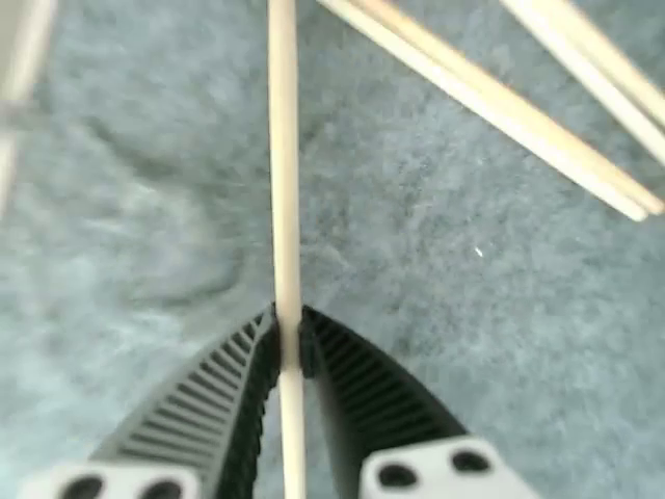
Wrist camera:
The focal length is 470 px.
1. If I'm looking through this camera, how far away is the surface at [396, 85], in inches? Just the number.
6.2
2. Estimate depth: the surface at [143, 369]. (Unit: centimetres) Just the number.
17.2
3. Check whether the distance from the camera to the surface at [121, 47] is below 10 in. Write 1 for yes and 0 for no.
1
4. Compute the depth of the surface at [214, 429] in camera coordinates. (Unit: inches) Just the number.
3.4
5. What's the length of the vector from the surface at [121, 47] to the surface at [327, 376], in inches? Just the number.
5.4
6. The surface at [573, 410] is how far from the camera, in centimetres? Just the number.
15.0
